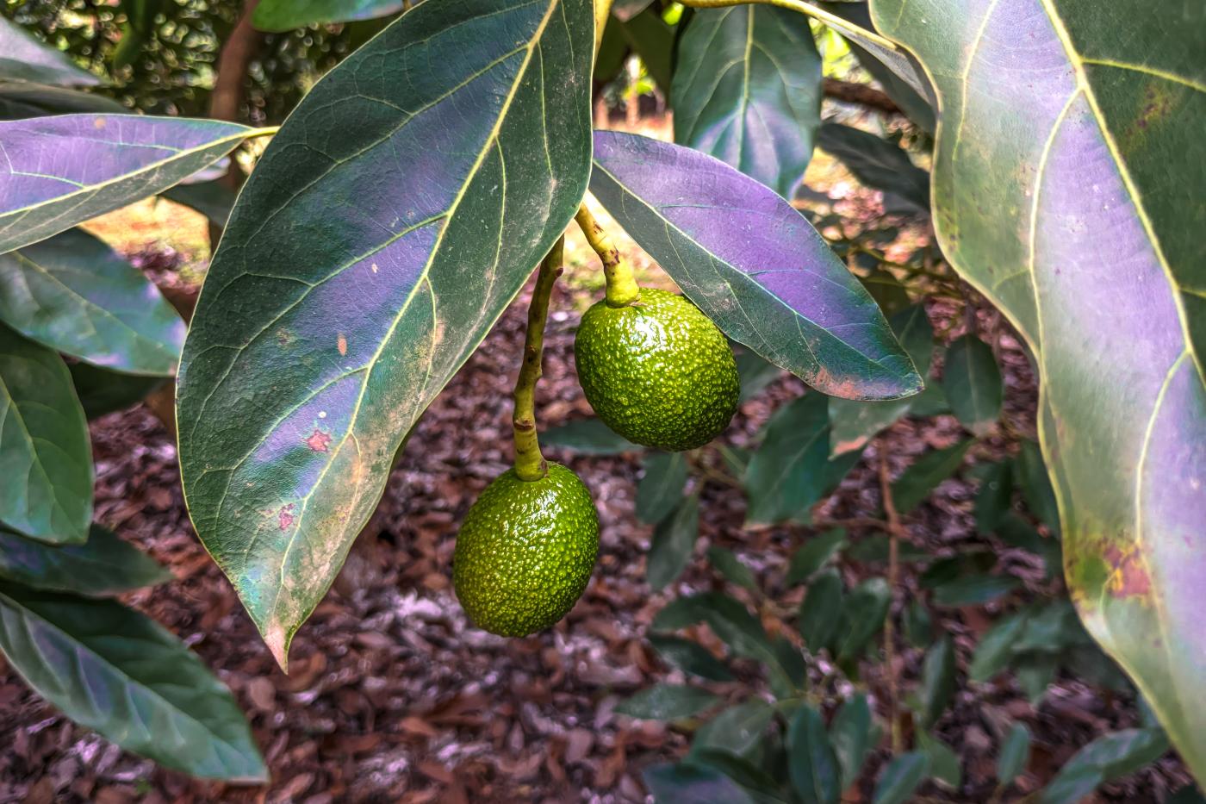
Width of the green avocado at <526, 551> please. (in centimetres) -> I'd put it at 4.2 cm.
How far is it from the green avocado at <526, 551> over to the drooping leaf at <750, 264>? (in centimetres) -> It comes to 11.0 cm.
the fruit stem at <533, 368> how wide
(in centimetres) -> It's about 0.6 cm across.
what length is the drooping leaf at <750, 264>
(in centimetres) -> It comes to about 10.5 cm.
